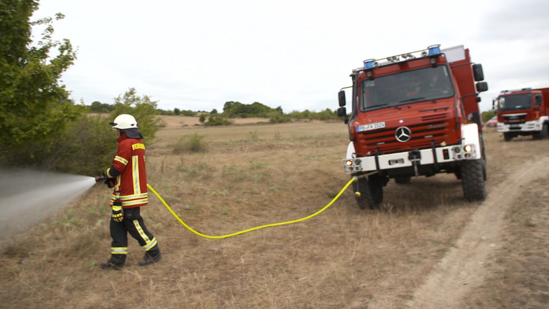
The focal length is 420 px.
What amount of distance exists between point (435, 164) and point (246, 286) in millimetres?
4096

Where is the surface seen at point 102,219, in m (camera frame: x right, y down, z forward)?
(-3.02, 1.15, 7.30)

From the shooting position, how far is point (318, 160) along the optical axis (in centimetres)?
1529

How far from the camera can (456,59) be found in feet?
28.3

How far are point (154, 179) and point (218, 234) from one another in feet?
13.5

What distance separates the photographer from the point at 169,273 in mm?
5336

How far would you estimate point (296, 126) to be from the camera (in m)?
45.3

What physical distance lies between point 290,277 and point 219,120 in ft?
142

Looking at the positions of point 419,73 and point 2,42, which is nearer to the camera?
point 2,42

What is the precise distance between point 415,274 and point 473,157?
3003 millimetres

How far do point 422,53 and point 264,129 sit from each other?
3078cm

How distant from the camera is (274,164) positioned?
1466 centimetres

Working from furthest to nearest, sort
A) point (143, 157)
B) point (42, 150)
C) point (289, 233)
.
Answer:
point (42, 150) → point (289, 233) → point (143, 157)

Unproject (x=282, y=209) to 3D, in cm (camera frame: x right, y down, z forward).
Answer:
(17, 119, 892)

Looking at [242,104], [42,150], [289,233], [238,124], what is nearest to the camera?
[289,233]

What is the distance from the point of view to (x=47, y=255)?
5.91 m

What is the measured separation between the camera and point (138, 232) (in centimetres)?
554

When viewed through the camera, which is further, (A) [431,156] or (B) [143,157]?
(A) [431,156]

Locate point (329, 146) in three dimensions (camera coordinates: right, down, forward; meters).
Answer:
(2.94, -0.44, 22.20)

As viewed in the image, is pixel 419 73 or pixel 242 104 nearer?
pixel 419 73

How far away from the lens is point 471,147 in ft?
22.7

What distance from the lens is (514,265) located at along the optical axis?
459 cm

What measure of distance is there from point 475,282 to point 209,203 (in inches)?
229
